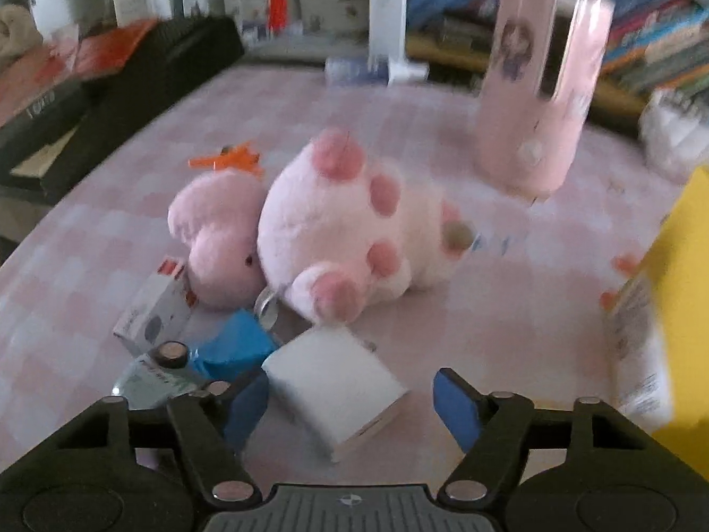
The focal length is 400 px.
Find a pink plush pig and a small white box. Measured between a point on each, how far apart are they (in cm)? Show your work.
Pink plush pig: at (341, 225), depth ≈ 16.5 cm
Small white box: at (331, 385), depth ≈ 15.7 cm
Gap in the image plane ≈ 6.5 cm
Depth gap = 16.5 - 15.7 = 0.8 cm
Total distance = √(gap in the image plane² + depth gap²) = √(6.5² + 0.8²) = 6.5 cm
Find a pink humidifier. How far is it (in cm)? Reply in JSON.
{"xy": [544, 87], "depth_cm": 21.6}
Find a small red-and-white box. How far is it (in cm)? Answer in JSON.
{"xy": [155, 311], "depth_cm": 18.2}
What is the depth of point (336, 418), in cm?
15.0
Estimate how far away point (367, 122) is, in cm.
35.5
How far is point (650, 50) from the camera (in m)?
0.342
